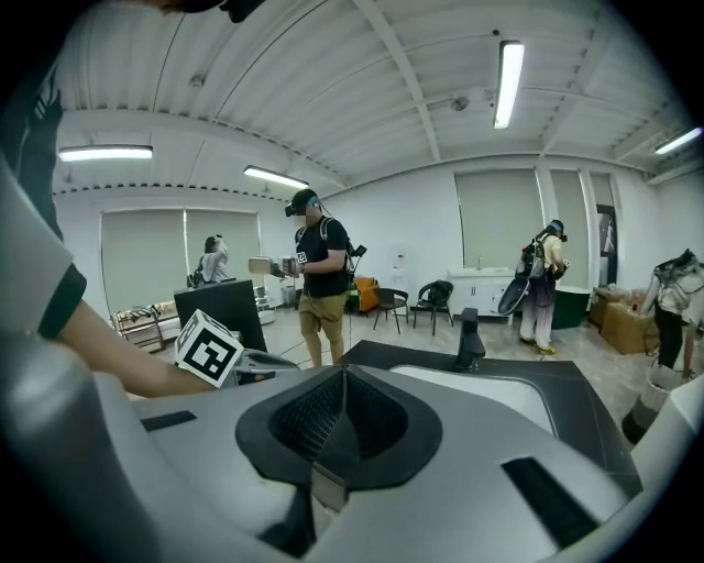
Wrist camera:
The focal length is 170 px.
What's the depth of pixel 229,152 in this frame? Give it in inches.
67.6
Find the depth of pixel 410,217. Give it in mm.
2859
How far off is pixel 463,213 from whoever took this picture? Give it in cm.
244.0
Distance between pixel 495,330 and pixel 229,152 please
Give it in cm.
456.3
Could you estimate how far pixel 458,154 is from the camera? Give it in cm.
203.6
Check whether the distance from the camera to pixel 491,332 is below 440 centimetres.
Yes
